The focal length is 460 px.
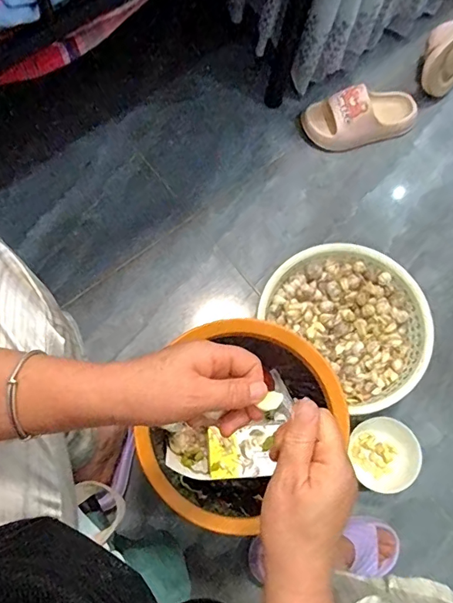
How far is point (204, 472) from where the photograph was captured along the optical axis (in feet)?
2.075

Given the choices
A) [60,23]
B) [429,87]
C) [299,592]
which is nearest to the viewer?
[299,592]

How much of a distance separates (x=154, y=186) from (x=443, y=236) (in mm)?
592

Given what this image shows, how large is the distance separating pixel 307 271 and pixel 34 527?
602 millimetres

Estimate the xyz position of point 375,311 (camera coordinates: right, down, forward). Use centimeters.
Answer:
(25.8, 2.2, 82.0)

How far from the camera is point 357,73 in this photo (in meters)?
1.074

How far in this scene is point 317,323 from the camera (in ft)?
2.720

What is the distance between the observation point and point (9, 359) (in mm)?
333

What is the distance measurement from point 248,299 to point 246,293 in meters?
0.013

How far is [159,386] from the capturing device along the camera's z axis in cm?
32.0

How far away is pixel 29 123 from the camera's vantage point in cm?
97.1

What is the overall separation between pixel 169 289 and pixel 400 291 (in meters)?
0.420

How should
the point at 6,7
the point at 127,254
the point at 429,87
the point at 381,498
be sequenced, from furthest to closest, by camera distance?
the point at 429,87, the point at 127,254, the point at 381,498, the point at 6,7

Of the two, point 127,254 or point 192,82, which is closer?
point 127,254

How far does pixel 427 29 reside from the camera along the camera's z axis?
112.1 centimetres

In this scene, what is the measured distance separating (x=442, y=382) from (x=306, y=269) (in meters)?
0.332

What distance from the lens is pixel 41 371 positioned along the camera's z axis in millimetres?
329

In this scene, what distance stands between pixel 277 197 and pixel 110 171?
0.344 metres

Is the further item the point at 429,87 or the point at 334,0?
the point at 429,87

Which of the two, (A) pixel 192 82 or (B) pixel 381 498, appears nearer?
(B) pixel 381 498

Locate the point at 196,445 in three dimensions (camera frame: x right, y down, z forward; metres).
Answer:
(-0.046, 0.220, 0.675)

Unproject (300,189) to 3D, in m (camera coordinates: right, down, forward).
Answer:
(0.147, -0.221, 0.988)

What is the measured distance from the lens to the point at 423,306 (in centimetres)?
81.8
